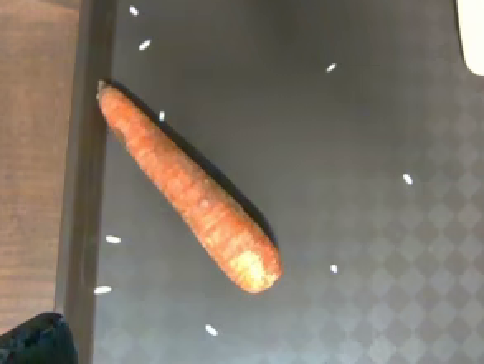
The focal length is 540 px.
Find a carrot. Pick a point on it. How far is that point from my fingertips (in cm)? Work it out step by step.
Where the fingertips would meet: at (315, 340), depth ≈ 9.5 cm
Carrot: at (230, 237), depth ≈ 24.9 cm
Ahead = object depth - fingertip depth = 24.9 - 9.5 = 15.4 cm
Right of the fingertips ≈ -4.1 cm
Down from the fingertips ≈ 0.7 cm
Straight-line distance = √(ahead² + right² + down²) = √(15.4² + (-4.1)² + 0.7²) = 16.0 cm
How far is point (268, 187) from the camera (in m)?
0.285
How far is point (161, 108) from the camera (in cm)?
28.2
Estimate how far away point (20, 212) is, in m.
0.264
